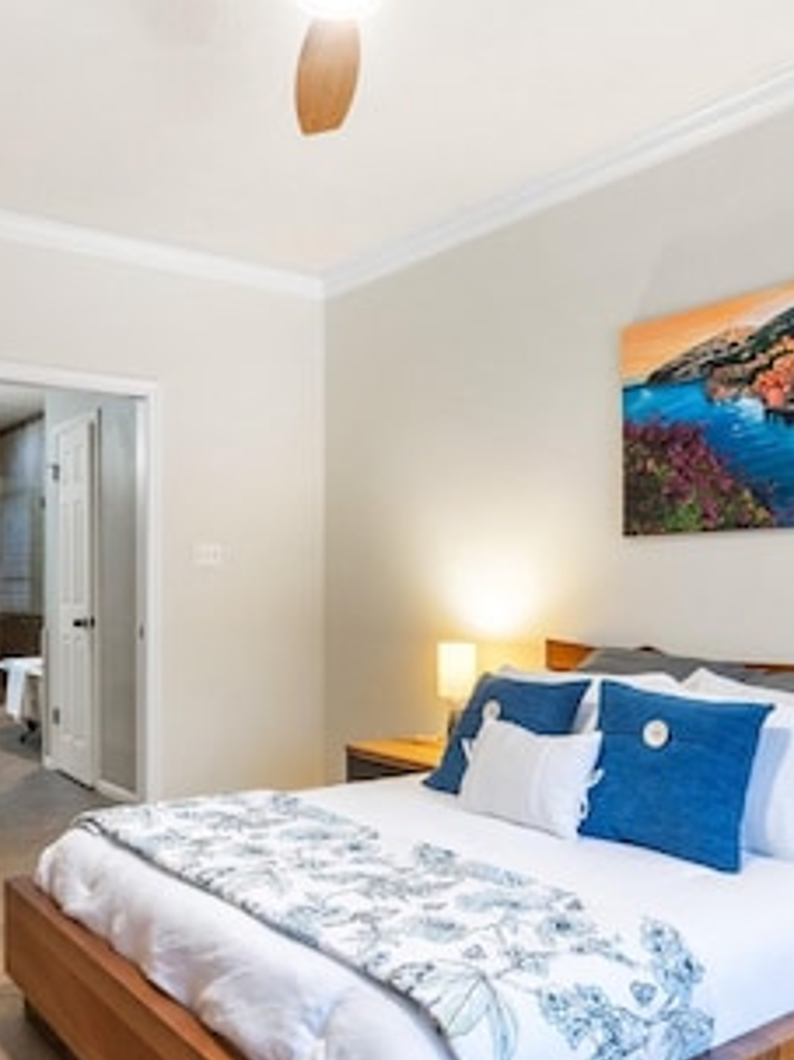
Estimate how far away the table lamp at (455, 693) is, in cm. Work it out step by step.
Endpoints: (445, 640), (450, 736)
Actual size ≈ 37.4 cm
Size in pixels = √((450 − 445)² + (736 − 640)²) = 96 px
Focal length ≈ 1010 px
Depth = focal length × actual size ÷ size in pixels = 1010 × 37.4 ÷ 96 = 393.5 cm
